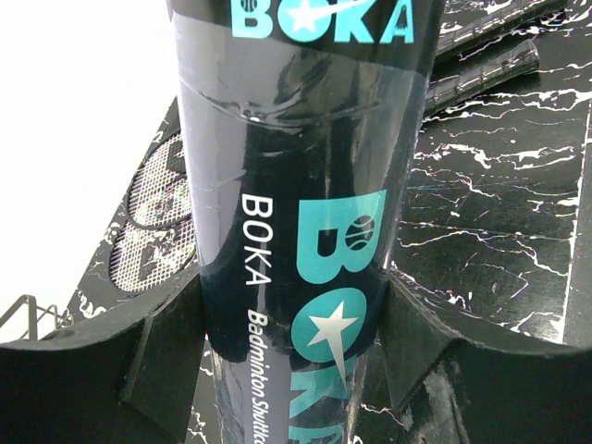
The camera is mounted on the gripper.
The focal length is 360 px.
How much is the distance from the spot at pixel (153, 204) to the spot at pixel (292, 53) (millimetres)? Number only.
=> 582
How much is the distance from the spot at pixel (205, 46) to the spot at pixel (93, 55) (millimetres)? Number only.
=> 710
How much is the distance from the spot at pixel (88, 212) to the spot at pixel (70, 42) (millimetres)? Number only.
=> 291
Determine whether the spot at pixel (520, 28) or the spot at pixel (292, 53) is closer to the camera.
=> spot at pixel (292, 53)
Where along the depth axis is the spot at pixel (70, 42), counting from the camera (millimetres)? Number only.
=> 602
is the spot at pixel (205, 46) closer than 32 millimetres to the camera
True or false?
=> false
